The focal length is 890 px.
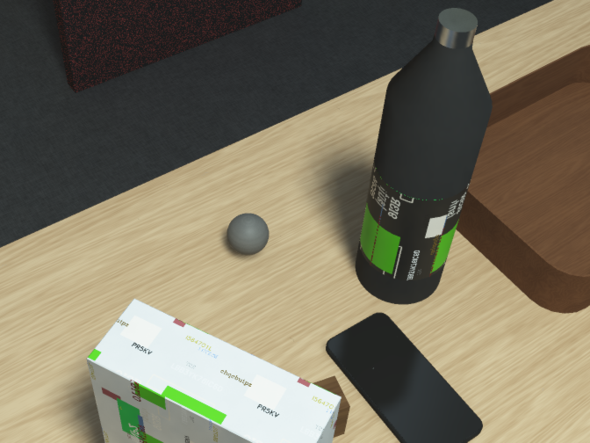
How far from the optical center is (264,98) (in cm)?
226.8

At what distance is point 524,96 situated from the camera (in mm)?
1060

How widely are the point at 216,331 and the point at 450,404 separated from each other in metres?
0.229

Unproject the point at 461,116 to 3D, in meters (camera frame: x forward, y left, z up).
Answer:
(0.703, -0.131, 0.083)

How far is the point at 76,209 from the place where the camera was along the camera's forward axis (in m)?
1.990

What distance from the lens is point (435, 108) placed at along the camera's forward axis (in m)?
0.700

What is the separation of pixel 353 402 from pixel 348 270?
151mm

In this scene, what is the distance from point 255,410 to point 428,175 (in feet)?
0.867

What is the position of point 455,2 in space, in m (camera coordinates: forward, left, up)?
(2.587, -0.466, 0.637)

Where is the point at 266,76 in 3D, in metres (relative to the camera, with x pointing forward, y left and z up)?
(2.324, 0.074, 0.379)

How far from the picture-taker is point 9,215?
1967 millimetres

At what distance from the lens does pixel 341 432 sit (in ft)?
2.566

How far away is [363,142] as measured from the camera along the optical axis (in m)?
1.029

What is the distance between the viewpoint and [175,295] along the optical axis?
87.4 centimetres

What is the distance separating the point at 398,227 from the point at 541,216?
0.794 feet

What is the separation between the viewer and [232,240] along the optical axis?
0.889 meters

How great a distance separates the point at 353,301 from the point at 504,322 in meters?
0.150
